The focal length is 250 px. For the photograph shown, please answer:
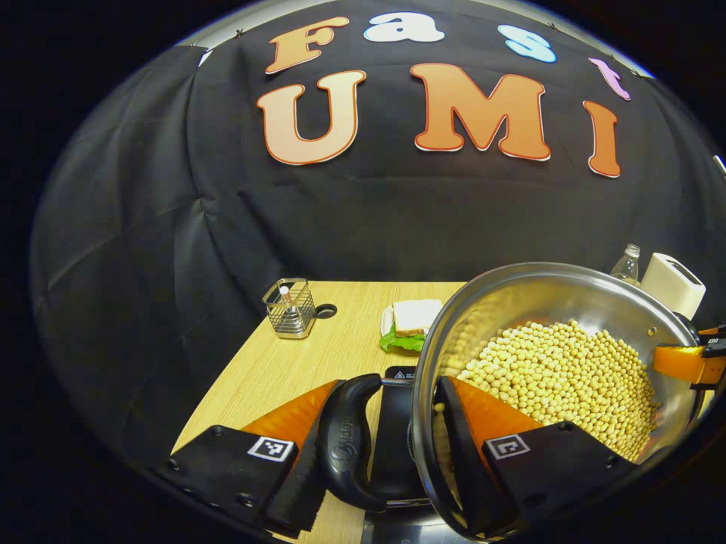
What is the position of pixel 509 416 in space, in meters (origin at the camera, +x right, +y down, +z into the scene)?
(0.062, 0.073, 0.074)

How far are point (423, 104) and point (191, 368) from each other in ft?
3.471

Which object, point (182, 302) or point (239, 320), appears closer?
point (182, 302)

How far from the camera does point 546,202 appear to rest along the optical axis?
19.72 inches

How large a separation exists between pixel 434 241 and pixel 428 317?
28.9 cm

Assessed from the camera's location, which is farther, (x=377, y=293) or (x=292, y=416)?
(x=377, y=293)

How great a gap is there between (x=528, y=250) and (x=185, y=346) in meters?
1.083

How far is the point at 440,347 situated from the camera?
0.405 feet

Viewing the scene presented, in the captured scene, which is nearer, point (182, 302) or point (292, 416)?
point (292, 416)

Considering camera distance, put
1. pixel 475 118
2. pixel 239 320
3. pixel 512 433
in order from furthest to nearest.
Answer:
pixel 239 320 > pixel 475 118 > pixel 512 433

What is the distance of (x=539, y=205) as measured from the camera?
0.512 m

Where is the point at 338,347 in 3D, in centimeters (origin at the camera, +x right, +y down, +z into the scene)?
(-5.0, 16.5, 44.5)

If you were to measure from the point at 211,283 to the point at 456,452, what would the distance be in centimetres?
77.9

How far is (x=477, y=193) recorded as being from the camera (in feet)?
1.774

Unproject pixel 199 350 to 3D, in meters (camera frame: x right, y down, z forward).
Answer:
(-0.524, 0.276, 0.600)

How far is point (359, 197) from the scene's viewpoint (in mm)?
614

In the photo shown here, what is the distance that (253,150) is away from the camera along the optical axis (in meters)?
0.575

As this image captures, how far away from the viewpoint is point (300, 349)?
446 millimetres

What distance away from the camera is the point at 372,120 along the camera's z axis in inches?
19.10

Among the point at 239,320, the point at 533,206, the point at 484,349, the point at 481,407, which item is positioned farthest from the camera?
the point at 239,320

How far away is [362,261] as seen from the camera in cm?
72.8

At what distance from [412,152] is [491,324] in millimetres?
513

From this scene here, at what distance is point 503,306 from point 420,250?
1.651 feet
